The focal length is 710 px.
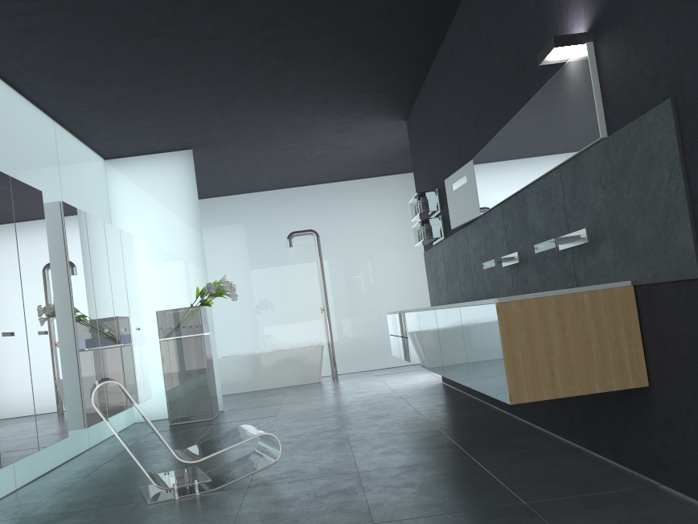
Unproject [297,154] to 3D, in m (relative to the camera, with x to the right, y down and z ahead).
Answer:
(-0.84, -1.72, 11.53)

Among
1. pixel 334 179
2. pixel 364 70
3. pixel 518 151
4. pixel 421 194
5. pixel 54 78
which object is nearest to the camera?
pixel 518 151

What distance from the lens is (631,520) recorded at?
328 centimetres

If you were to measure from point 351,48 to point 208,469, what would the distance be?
14.2 ft

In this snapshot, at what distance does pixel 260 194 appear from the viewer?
1409cm

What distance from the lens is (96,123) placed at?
8527 millimetres

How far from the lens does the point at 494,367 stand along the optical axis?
3.94 m

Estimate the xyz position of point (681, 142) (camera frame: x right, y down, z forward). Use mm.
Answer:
(1457, -521, 3192)

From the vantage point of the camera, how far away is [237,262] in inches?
549

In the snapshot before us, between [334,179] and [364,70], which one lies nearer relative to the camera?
[364,70]

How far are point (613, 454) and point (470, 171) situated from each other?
3.21 meters

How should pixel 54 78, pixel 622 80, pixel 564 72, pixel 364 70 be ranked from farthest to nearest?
pixel 364 70, pixel 54 78, pixel 564 72, pixel 622 80

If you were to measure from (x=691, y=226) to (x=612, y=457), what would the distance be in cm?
182

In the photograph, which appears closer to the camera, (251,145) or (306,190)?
(251,145)

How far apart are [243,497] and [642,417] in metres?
2.50

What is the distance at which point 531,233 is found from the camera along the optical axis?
17.5 ft

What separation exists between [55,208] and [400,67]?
401cm

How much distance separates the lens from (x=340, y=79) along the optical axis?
26.9ft

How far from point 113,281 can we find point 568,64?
594 centimetres

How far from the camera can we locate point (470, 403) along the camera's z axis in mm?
7664

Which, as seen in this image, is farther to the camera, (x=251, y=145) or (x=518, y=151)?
(x=251, y=145)

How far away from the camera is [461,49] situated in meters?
6.78

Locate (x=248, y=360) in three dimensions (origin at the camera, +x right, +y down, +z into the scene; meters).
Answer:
(-1.80, 1.75, 12.64)
